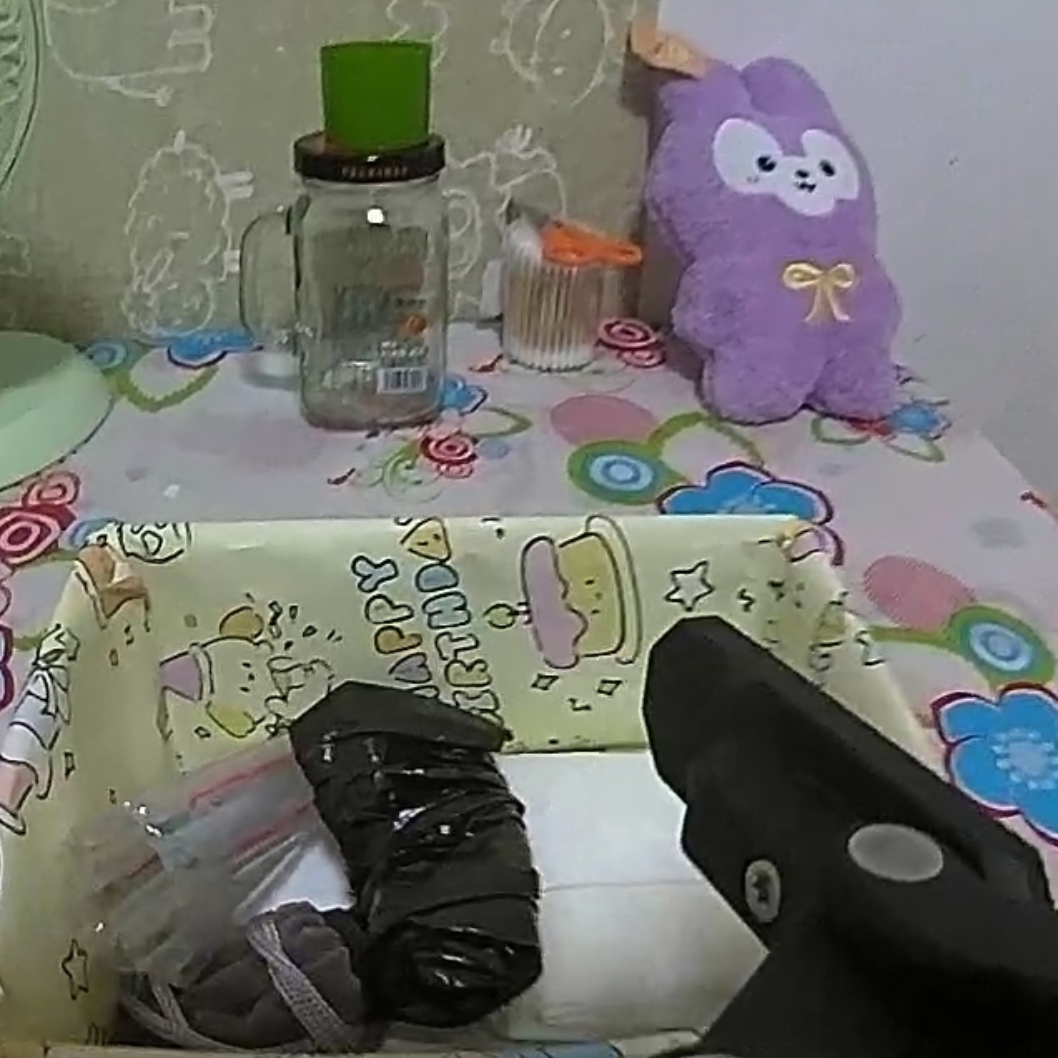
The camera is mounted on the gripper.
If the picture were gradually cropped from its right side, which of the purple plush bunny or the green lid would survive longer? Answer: the green lid
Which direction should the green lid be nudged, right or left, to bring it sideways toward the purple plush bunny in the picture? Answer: right
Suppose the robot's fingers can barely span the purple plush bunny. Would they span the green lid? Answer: yes
